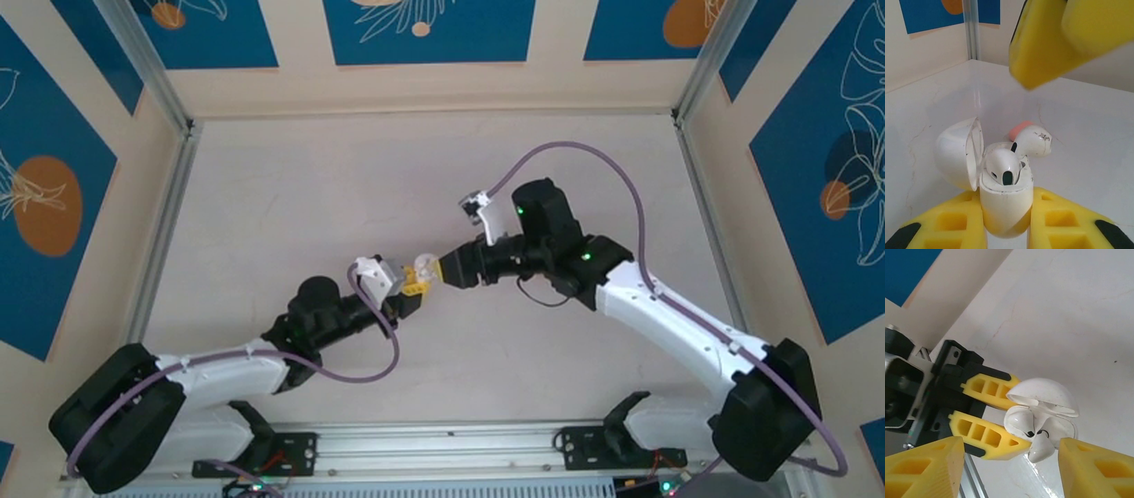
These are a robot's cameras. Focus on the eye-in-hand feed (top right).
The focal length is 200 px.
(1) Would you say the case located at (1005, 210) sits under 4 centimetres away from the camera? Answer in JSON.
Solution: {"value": false}
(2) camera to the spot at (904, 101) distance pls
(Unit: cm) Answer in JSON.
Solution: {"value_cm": 51.0}
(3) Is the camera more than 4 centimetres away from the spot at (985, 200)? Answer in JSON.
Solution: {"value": true}
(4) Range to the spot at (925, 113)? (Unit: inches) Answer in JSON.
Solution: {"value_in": 18.3}
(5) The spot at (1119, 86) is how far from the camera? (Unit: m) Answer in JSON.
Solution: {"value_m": 0.628}
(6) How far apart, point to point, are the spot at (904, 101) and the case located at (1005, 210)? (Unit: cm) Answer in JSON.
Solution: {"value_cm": 52.4}
